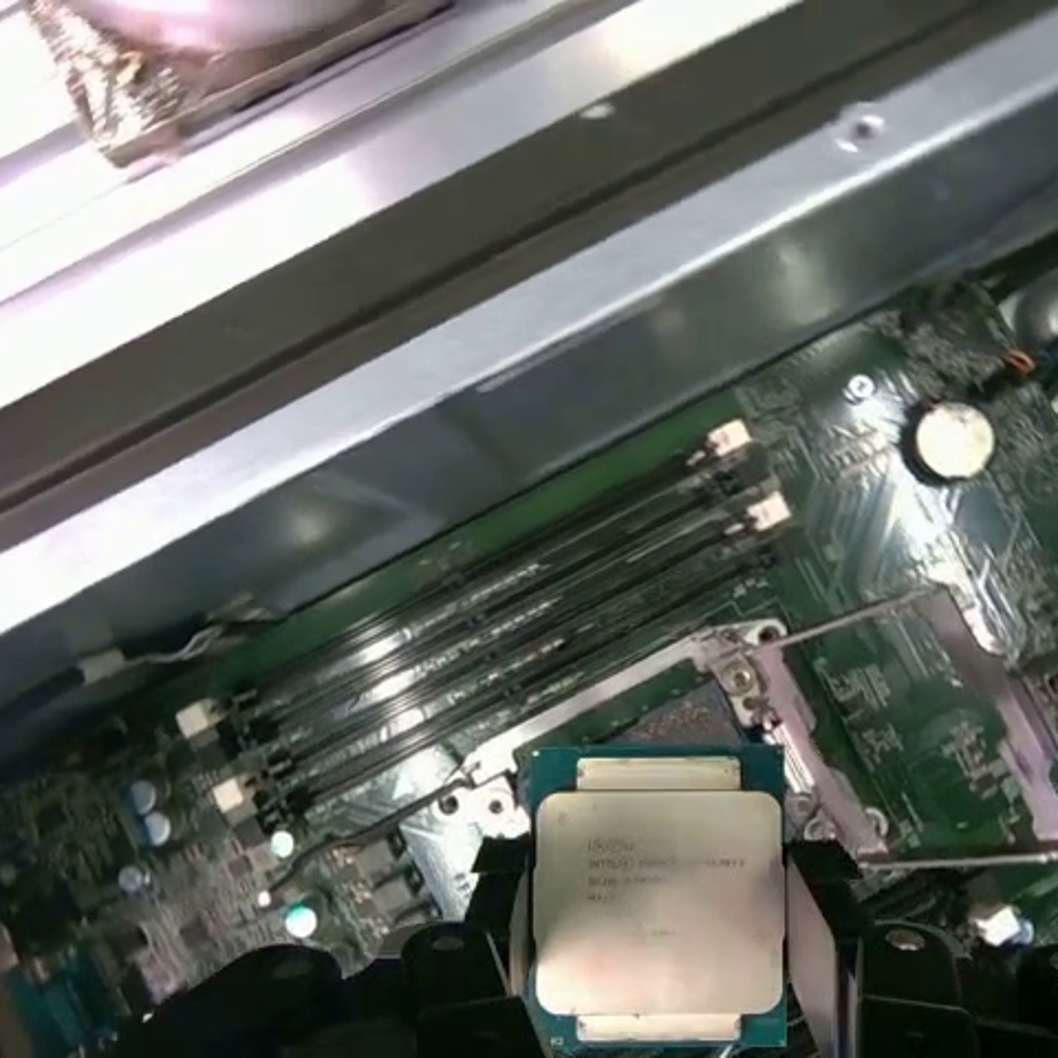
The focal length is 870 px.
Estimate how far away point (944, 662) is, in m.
0.230
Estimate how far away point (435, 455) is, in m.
0.147
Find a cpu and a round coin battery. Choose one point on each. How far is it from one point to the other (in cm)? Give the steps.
Cpu: pixel (660, 915), depth ≈ 14.5 cm
Round coin battery: pixel (951, 437), depth ≈ 22.7 cm
Offset in the image plane ≈ 12.0 cm
Depth offset = 22.7 - 14.5 = 8.2 cm
Total distance = √(offset in the image plane² + depth offset²) = √(12.0² + 8.2²) = 14.5 cm
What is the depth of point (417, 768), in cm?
22.9
